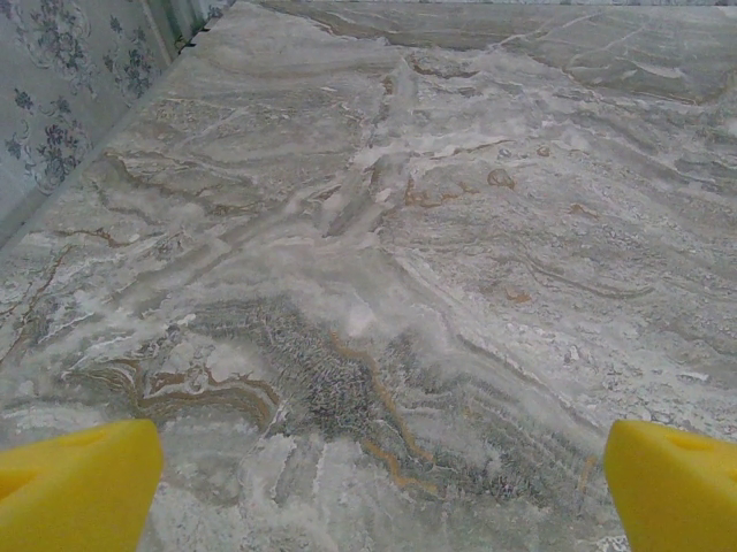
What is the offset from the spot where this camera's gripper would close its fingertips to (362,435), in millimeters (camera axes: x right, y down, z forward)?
(-5, 20, 63)

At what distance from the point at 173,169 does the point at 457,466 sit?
0.711 feet

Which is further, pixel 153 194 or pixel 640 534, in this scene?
pixel 153 194

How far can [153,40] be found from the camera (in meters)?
0.412

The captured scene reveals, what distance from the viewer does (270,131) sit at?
27.3 centimetres

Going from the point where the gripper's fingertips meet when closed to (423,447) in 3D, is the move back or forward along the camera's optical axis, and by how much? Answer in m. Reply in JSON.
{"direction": "forward", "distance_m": 0.059}

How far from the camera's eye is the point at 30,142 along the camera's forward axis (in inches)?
12.00

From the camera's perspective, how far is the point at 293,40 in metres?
0.349

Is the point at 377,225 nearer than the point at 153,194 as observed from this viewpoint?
Yes

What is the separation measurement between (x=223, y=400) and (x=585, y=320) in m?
0.143

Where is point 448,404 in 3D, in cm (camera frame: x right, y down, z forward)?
(2.6, 4.5, 16.0)

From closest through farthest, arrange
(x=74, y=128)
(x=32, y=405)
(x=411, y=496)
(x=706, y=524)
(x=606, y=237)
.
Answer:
1. (x=706, y=524)
2. (x=411, y=496)
3. (x=32, y=405)
4. (x=606, y=237)
5. (x=74, y=128)

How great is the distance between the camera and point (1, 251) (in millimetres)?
225

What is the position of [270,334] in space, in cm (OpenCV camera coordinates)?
(-4.2, 2.3, 18.3)

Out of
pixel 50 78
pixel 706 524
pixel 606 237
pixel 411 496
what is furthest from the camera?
pixel 50 78

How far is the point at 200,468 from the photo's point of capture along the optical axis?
15.2 centimetres

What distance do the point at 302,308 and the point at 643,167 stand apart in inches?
7.39

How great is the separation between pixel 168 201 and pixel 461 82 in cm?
19.5

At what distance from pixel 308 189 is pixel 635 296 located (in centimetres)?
16.1

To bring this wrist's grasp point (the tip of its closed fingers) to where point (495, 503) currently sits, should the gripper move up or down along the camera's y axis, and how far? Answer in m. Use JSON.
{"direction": "down", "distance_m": 0.036}

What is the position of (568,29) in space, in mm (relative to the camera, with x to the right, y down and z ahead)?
(144, -184, 331)

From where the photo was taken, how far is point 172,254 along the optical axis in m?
0.215

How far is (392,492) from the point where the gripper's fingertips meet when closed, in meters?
0.061

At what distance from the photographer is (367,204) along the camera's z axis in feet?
0.746

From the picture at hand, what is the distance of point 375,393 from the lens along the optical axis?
16.5 centimetres

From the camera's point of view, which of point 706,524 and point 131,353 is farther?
point 131,353

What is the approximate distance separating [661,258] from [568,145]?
0.277 feet
